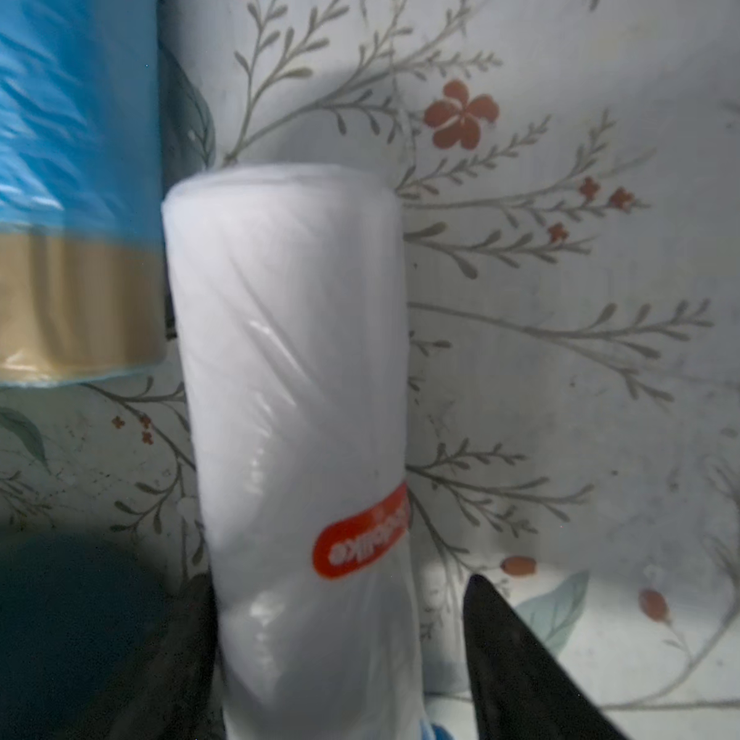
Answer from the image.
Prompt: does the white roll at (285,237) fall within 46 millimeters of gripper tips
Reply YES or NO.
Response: NO.

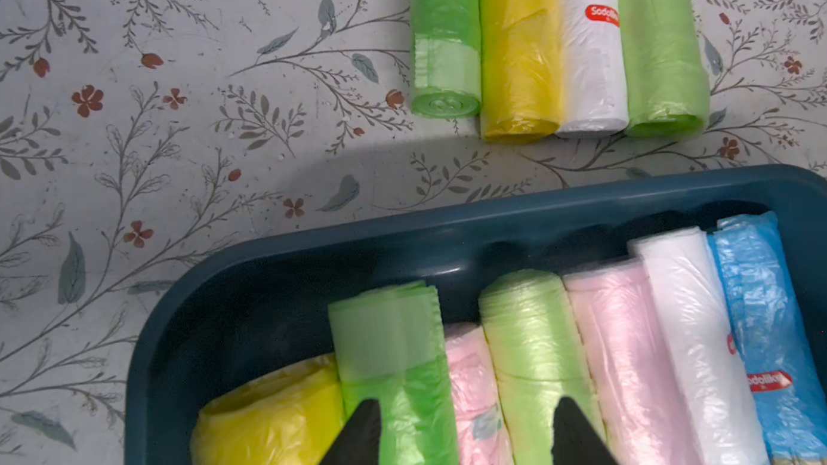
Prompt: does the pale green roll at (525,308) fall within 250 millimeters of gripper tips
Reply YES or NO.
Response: YES.

